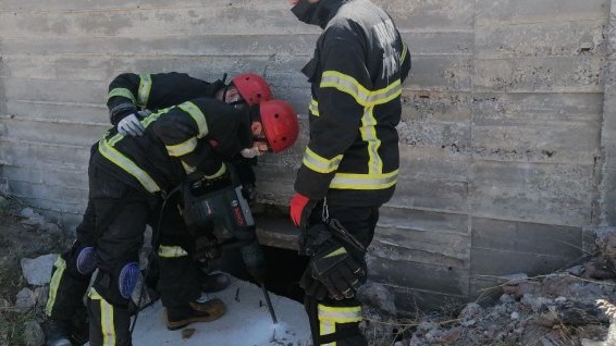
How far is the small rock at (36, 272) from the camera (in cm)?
464.8
